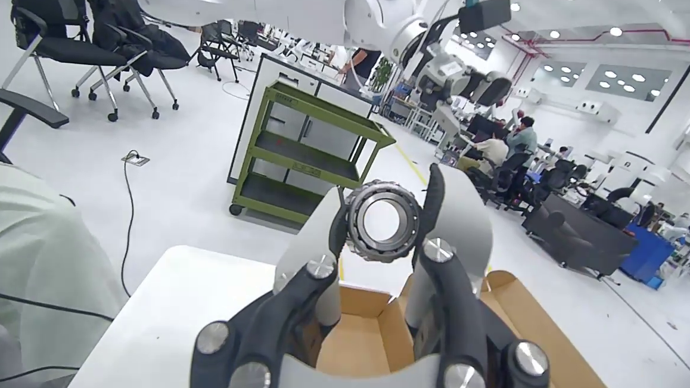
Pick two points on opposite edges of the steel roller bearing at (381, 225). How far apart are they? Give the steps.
True size ≈ 3.3 cm
Endpoints: (378, 260), (386, 181)
Size in pixels = sqrt((386 - 378)^2 + (260 - 181)^2) = 79 px
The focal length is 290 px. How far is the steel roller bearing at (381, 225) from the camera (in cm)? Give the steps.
Distance from the camera = focal length * true size / size in pixels = 290 * 3.3 / 79 = 12.1 cm
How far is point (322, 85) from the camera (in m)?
1.612
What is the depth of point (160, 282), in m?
0.469
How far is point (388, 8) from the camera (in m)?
0.412
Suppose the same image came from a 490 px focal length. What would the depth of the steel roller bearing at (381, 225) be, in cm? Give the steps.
Distance from the camera = focal length * true size / size in pixels = 490 * 3.3 / 79 = 20.5 cm
